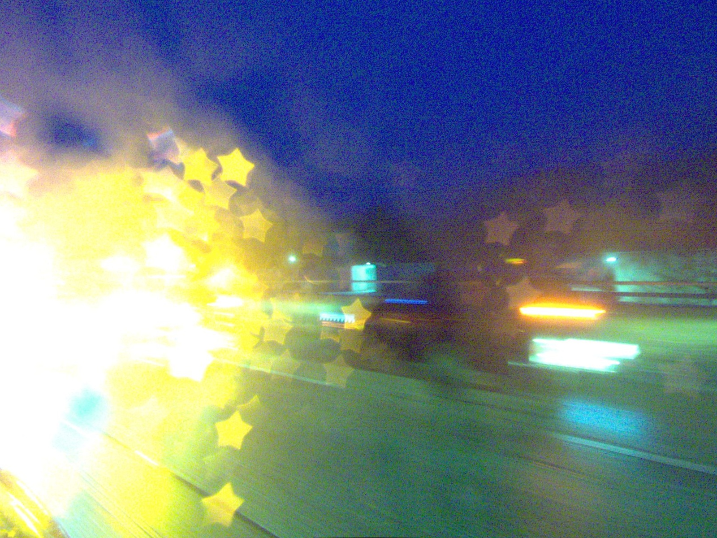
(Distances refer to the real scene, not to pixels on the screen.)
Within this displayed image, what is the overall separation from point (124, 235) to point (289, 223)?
171ft

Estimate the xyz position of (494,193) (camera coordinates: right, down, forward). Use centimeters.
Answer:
(1325, -716, 4335)

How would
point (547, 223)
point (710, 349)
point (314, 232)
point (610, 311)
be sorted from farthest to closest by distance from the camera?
point (314, 232)
point (547, 223)
point (710, 349)
point (610, 311)

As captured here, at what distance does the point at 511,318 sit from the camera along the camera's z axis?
5.07 metres

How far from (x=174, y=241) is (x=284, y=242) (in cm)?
5002

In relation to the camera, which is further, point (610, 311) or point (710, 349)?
point (710, 349)

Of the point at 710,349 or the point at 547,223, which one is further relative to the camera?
the point at 547,223

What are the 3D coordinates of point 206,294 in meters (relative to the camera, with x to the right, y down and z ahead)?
(-2.10, 0.35, 6.24)

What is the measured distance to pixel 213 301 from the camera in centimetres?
639

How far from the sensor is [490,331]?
16.9 feet

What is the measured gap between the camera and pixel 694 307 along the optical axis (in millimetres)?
5942

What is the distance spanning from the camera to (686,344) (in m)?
6.00

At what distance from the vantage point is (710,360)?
5710mm

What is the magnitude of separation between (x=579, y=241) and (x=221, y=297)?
3755 centimetres

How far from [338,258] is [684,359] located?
61563 mm

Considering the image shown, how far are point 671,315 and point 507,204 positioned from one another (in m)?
35.3

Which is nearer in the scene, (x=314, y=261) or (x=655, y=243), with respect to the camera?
(x=655, y=243)

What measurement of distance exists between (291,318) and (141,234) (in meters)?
20.5

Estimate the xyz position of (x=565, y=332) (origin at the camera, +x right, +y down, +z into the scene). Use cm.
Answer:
(220, 66, 469)

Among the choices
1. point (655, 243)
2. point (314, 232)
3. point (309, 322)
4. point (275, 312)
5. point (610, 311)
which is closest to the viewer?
point (610, 311)

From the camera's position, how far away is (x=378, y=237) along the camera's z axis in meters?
60.9

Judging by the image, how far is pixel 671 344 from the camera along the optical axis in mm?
6195

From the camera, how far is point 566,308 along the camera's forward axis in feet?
15.2
